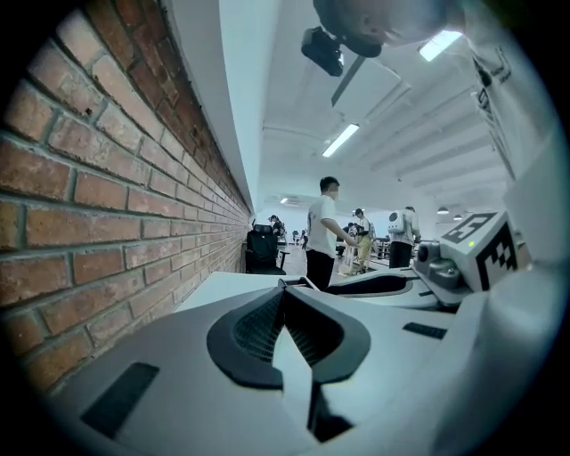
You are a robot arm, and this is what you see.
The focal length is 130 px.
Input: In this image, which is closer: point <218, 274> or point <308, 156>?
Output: Point <218, 274>
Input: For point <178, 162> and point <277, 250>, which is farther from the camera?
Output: Point <277, 250>
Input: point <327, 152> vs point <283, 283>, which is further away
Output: Point <327, 152>
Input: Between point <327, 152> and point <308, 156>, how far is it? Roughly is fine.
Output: Approximately 56 cm
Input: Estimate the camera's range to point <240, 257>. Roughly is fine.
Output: Approximately 210 cm
